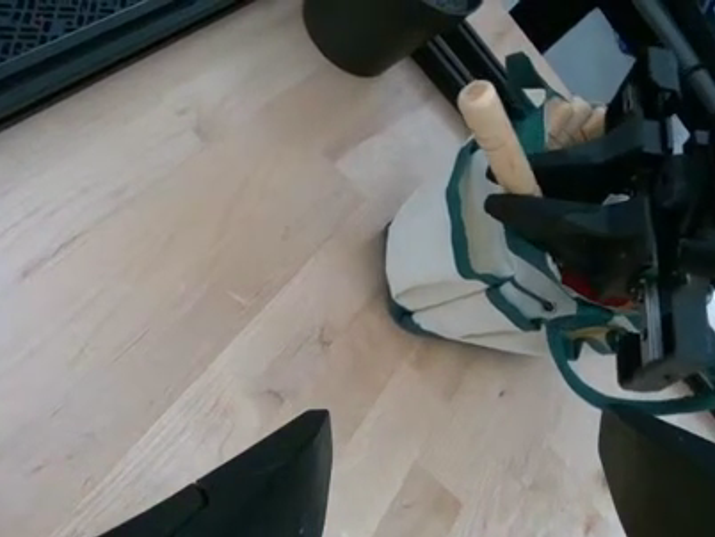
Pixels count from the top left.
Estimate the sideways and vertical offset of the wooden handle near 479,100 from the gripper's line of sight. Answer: 0.7 in to the right and 2.4 in up, then it's aligned.
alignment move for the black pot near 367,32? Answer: Go 1.7 in to the left and 4.4 in up.
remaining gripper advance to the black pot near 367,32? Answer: 14.1 in more.
